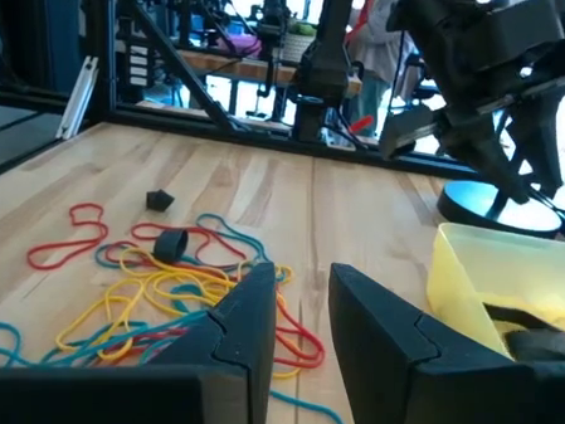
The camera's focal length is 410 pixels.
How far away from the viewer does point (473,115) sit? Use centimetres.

31.4cm.

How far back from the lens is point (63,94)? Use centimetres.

75.6cm.

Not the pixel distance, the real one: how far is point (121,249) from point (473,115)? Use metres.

0.320m.

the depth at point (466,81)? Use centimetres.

32.2cm.

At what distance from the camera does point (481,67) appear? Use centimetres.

30.4cm.

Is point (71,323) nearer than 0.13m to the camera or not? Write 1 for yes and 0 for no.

0

